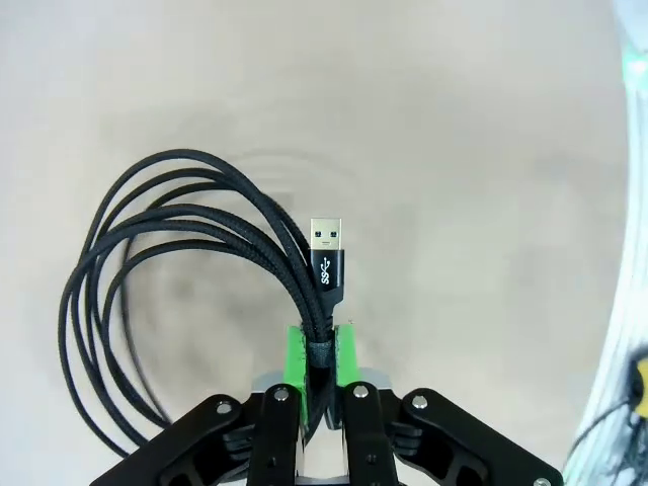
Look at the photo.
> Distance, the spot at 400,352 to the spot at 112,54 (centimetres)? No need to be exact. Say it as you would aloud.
twenty-six centimetres
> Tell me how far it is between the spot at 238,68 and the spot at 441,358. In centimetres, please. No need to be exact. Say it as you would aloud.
twenty-one centimetres
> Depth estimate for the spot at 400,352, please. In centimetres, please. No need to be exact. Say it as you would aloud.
twenty-one centimetres
